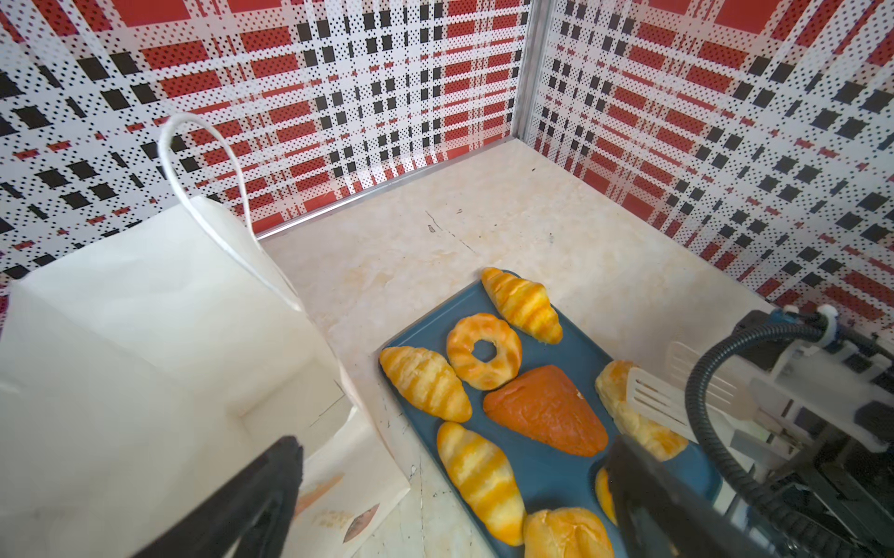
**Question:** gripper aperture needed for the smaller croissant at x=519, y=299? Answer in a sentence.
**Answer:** Measured across, the smaller croissant at x=519, y=299 comes to 0.068 m.

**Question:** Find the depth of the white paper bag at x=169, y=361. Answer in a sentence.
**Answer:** Relative to the camera, the white paper bag at x=169, y=361 sits at a depth of 0.287 m.

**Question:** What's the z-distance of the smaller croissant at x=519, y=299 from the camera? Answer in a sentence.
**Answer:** The range from the camera to the smaller croissant at x=519, y=299 is 0.455 m.

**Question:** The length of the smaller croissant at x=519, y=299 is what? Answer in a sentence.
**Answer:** At full length, the smaller croissant at x=519, y=299 measures close to 0.132 m.

